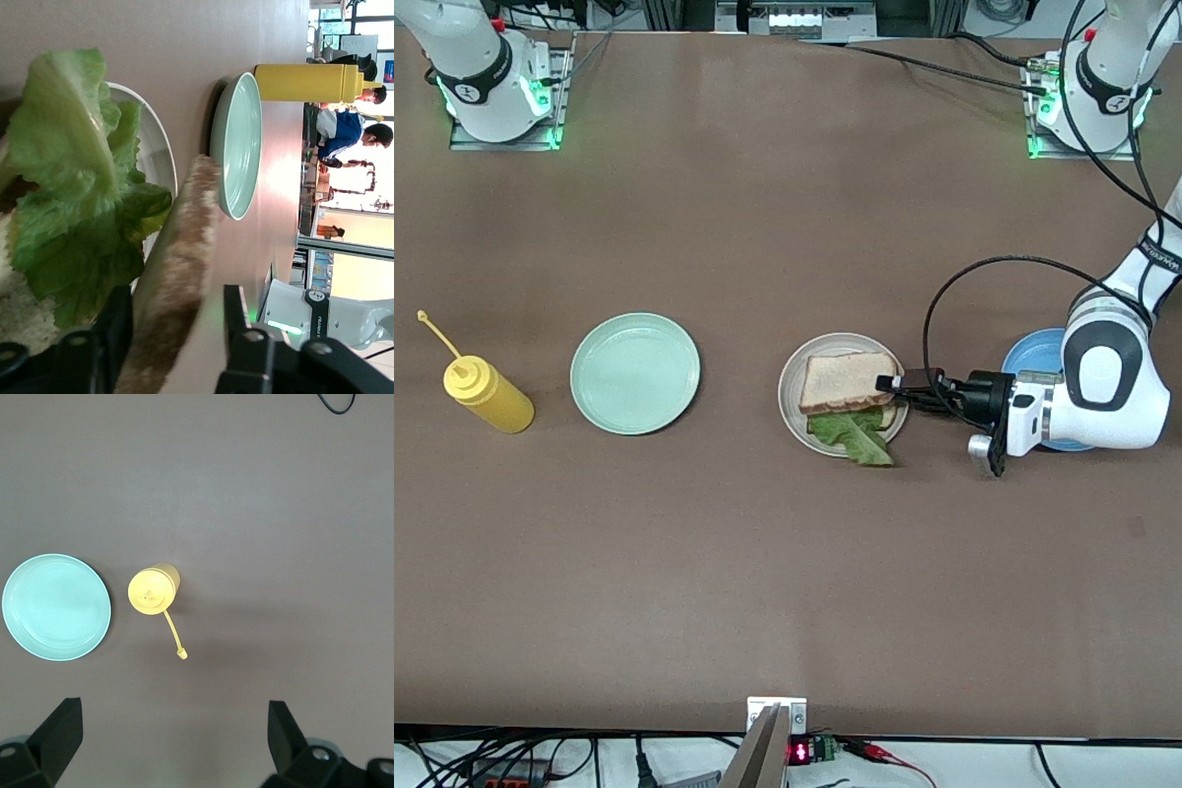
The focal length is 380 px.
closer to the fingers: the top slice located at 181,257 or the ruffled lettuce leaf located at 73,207 The top slice
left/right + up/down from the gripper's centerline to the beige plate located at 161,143 2.1cm left, then 6.5cm up
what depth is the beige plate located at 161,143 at About 29.1cm
